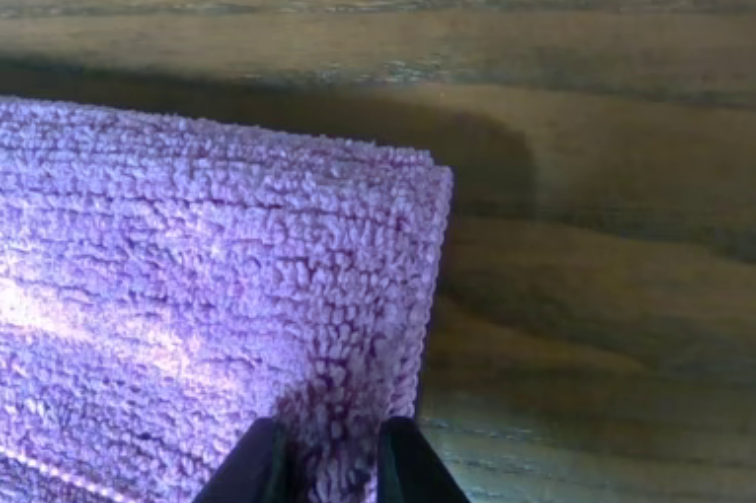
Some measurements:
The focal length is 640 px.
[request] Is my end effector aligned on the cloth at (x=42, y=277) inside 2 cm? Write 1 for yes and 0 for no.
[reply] 0
